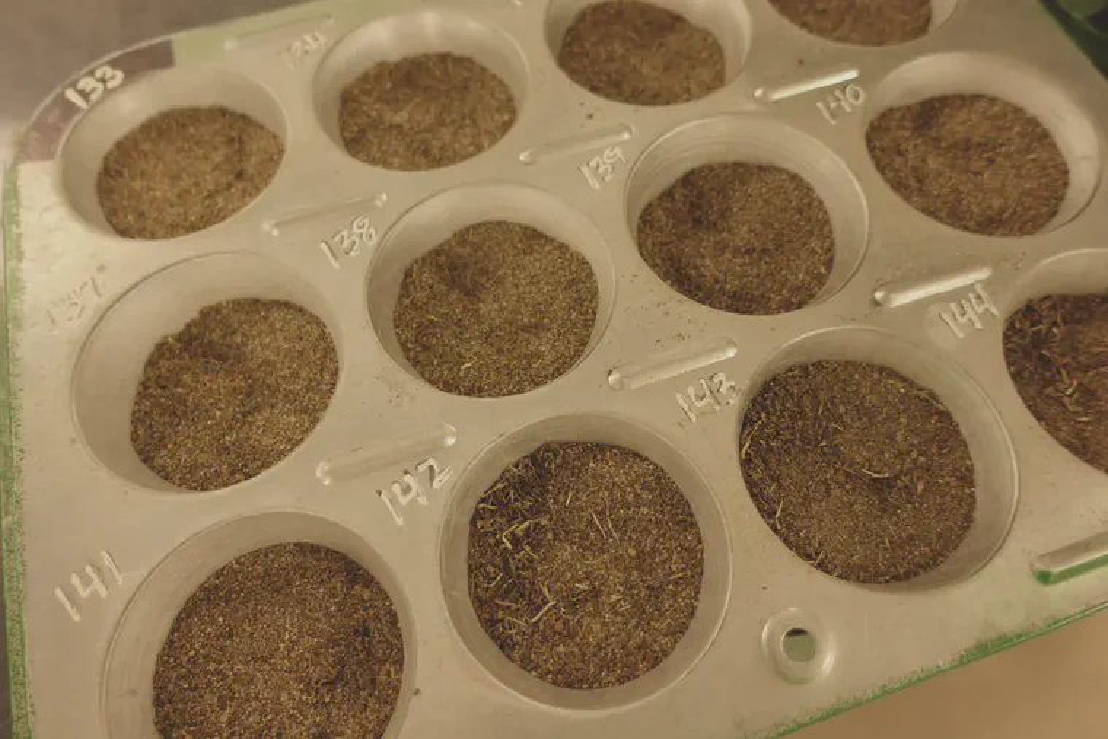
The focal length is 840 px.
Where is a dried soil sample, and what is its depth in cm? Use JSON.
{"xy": [585, 564], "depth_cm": 20.0}
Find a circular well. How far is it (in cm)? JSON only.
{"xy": [688, 489], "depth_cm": 20.7}
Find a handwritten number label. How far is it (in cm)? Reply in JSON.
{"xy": [413, 487], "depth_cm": 19.7}
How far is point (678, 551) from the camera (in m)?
0.201
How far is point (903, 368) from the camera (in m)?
0.222
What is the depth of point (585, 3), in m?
0.277
